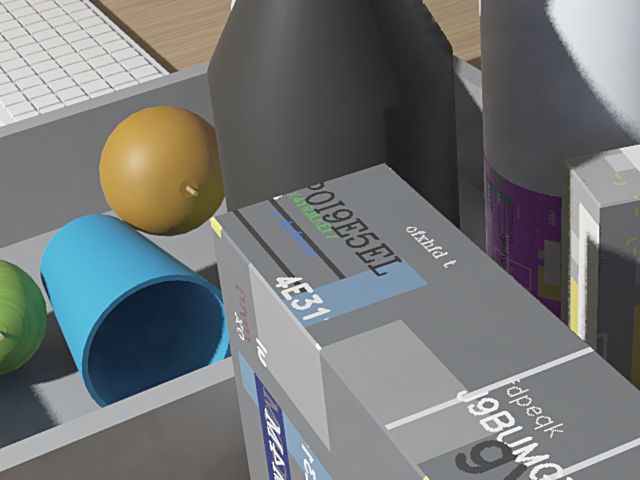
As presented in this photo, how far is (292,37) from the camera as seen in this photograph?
0.454 meters

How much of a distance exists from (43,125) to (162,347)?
7.02 inches

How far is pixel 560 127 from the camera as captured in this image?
530 mm

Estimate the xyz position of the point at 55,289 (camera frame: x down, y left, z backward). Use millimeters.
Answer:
(25, 135, -701)

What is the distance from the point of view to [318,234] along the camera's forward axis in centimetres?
41.5

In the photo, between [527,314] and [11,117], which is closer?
[527,314]

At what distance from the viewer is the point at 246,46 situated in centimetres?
46.4

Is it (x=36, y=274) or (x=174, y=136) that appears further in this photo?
(x=36, y=274)

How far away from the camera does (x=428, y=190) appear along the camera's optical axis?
1.589ft

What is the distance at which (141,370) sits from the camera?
0.715 metres

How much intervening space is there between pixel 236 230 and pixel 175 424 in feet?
0.638

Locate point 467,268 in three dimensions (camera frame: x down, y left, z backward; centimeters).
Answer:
(0.8, -4.2, -39.3)

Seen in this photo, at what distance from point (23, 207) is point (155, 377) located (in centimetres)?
18.4

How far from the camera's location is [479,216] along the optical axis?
825 millimetres

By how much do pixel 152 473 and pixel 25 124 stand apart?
299mm

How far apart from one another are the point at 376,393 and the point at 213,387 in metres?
0.254

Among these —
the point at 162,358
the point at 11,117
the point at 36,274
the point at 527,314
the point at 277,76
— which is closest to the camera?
the point at 527,314

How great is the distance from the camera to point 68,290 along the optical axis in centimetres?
68.5

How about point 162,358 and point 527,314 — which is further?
point 162,358

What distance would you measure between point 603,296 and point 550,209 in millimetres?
58

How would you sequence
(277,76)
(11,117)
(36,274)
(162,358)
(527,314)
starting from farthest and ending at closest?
(11,117), (36,274), (162,358), (277,76), (527,314)

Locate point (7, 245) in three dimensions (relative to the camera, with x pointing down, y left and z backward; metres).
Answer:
(0.003, 0.192, -0.845)

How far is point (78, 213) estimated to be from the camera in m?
0.859
